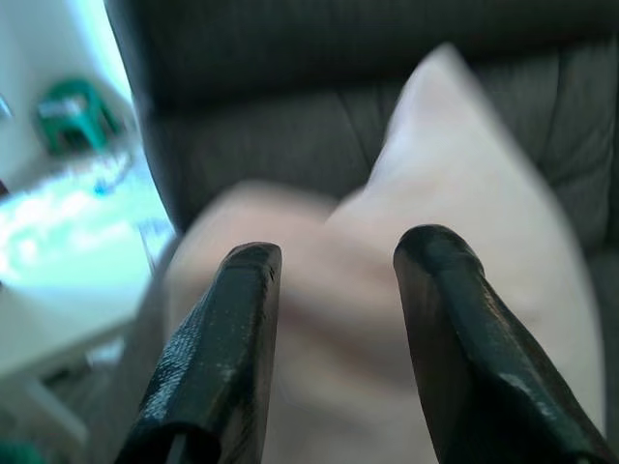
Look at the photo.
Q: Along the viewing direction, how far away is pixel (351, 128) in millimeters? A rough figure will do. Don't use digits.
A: Four hundred eighty-six millimetres.
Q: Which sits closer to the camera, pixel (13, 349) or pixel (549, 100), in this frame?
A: Pixel (549, 100).
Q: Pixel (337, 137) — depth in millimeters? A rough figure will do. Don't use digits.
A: Four hundred eighty-four millimetres.
